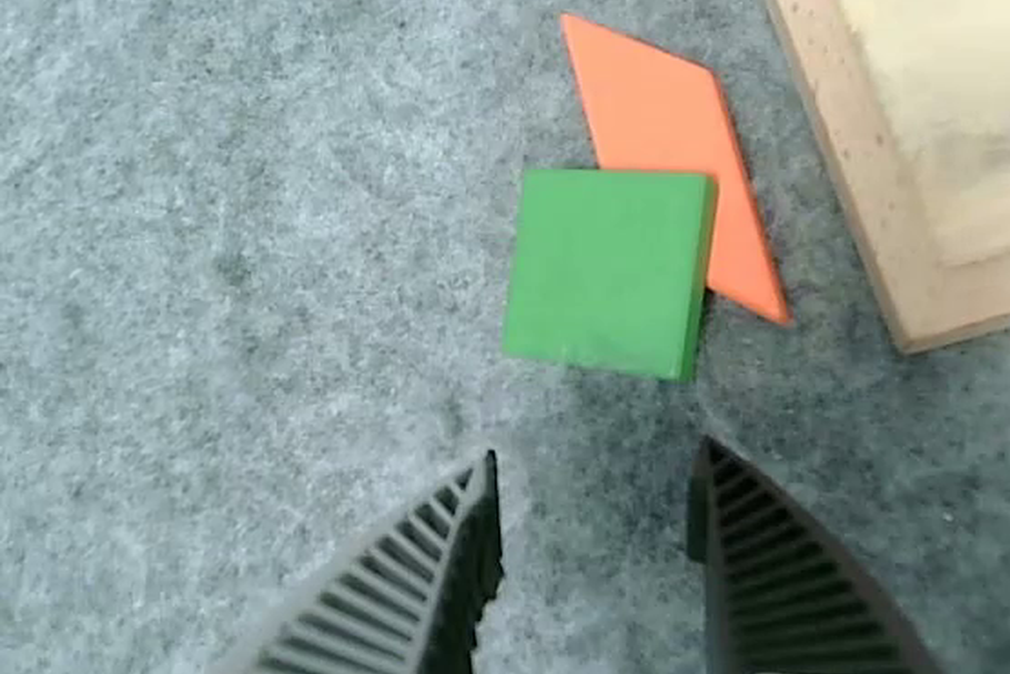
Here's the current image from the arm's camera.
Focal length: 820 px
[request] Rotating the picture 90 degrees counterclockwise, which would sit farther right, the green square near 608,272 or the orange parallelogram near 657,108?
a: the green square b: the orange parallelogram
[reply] a
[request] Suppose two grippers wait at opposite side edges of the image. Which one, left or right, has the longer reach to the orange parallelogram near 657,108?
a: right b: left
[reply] b
